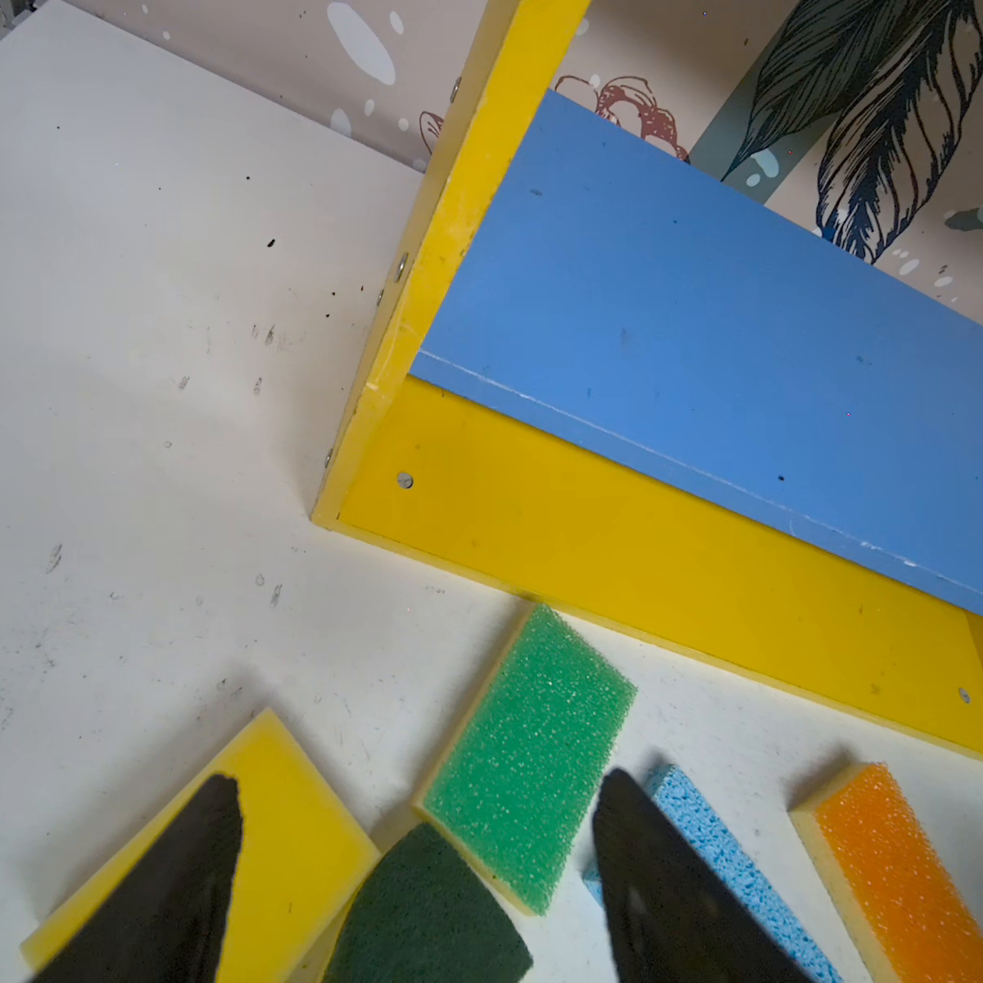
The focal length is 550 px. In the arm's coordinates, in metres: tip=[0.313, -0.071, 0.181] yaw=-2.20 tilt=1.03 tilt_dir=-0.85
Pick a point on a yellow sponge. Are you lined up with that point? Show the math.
Yellow sponge: at (305, 862)
Spot straight below the gripper: (284, 813)
Gap right in the picture ≈ 0.010 m
Gap up in the picture ≈ -0.015 m
Picture right, in the arm's axes = (cos(yaw), sin(yaw)) = (cos(-2.20), sin(-2.20)) = (-0.589, -0.808)
Picture up, in the arm's axes = (-sin(yaw), cos(yaw)) = (0.808, -0.589)
Move = gap right × picture right + gap up × picture up = 0.010 × (-0.589, -0.808) + (-0.015) × (0.808, -0.589) = (-0.018, 0.001) m
New position = tip + move = (0.313, -0.071) + (-0.018, 0.001) = (0.295, -0.070) m
Length of the move = √((-0.018)² + 0.001²) = 0.018 m
Lined up (within 0.02 m)? 0.018 < 0.02, so yes
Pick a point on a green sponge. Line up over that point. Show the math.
Green sponge: at (426, 926)
Spot straight below the gripper: (284, 813)
Gap right in the picture ≈ 0.060 m
Gap up in the picture ≈ -0.037 m
Picture right, in the arm's axes = (cos(yaw), sin(yaw)) = (cos(-2.20), sin(-2.20)) = (-0.589, -0.808)
Picture up, in the arm's axes = (-sin(yaw), cos(yaw)) = (0.808, -0.589)
Move = gap right × picture right + gap up × picture up = 0.060 × (-0.589, -0.808) + (-0.037) × (0.808, -0.589) = (-0.065, -0.027) m
New position = tip + move = (0.313, -0.071) + (-0.065, -0.027) = (0.248, -0.098) m
Length of the move = √((-0.065)² + (-0.027)²) = 0.070 m
Lined up to begin with (within 0.02 m)? 0.070 ≥ 0.02, so no
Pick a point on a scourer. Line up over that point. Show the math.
Scourer: at (513, 783)
Spot straight below the gripper: (284, 813)
Gap right in the picture ≈ 0.104 m
Gap up in the picture ≈ 0.010 m
Picture right, in the arm's axes = (cos(yaw), sin(yaw)) = (cos(-2.20), sin(-2.20)) = (-0.589, -0.808)
Picture up, in the arm's axes = (-sin(yaw), cos(yaw)) = (0.808, -0.589)
Move = gap right × picture right + gap up × picture up = 0.104 × (-0.589, -0.808) + 0.010 × (0.808, -0.589) = (-0.053, -0.090) m
New position = tip + move = (0.313, -0.071) + (-0.053, -0.090) = (0.260, -0.161) m
Length of the move = √((-0.053)² + (-0.090)²) = 0.104 m
Lined up to begin with (within 0.02 m)? 0.104 ≥ 0.02, so no
